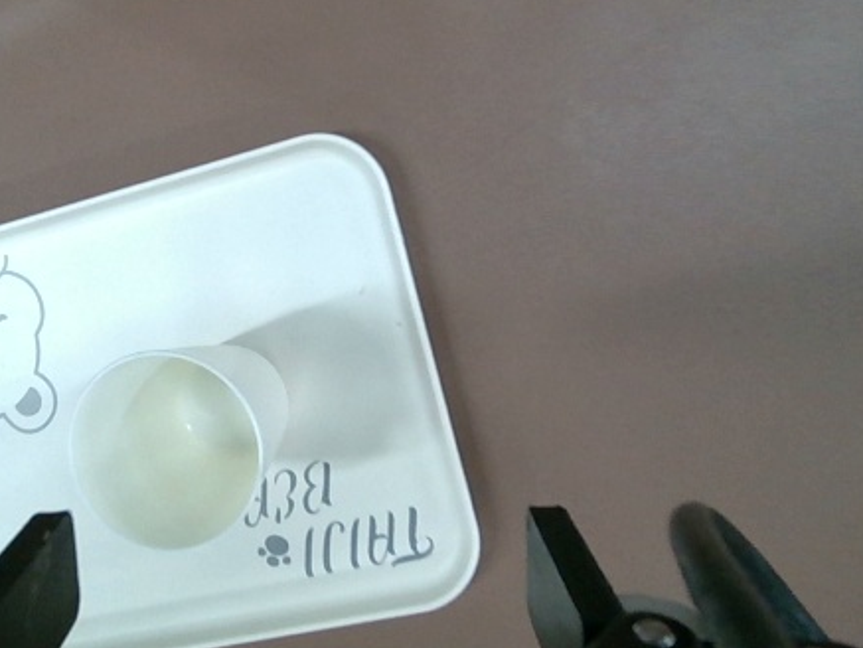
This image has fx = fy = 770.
### narrower than 5.3 inches, the cup at 176,435? Yes or no?
yes

### Estimate depth: the cup at 176,435.
14.6 inches

